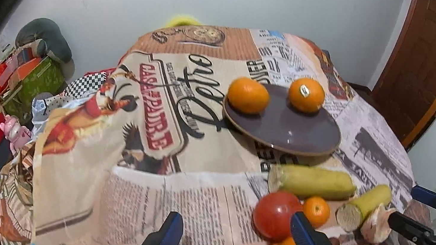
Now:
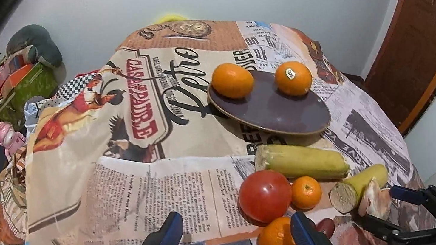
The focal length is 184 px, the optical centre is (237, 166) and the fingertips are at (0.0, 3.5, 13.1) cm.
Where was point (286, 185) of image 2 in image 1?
[298, 205]
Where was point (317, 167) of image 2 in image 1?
[326, 187]
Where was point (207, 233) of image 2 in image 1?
out of view
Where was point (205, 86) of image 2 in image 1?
[219, 97]
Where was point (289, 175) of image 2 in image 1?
[300, 195]
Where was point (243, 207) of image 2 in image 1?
[257, 226]
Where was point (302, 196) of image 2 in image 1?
[312, 217]
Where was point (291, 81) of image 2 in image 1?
[305, 99]
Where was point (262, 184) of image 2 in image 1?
[276, 204]
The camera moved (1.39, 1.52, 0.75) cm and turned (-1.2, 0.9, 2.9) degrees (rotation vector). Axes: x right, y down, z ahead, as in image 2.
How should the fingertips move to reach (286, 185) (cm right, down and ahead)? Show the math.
Match in image 1: (298, 205)
Lens distortion: too large to triangulate
Depth by eye ≈ 16.0 cm
Right of the camera = (x − centre x) × depth ÷ focal length = (286 − 237) × 16.0 ÷ 184 = 4.3 cm
Down from the camera = (y − centre y) × depth ÷ focal length = (185 − 166) × 16.0 ÷ 184 = 1.7 cm
From the fingertips = (right, down, depth) − fingertips = (4.3, 1.7, 16.0) − (0.0, 3.5, 13.1) = (4.3, -1.8, 2.9) cm
Is that point where the fingertips would close? no
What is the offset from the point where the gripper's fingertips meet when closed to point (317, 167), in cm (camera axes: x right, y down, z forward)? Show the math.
Match in image 1: (326, 187)
Lens distortion: too large to triangulate
Depth by eye ≈ 18.7 cm
Right of the camera ≈ 8.6 cm
Down from the camera ≈ 0.0 cm
From the fingertips = (right, down, depth) − fingertips = (8.6, 0.0, 18.7) − (0.0, 3.5, 13.1) = (8.6, -3.5, 5.6) cm
Is that point where the fingertips would close? no
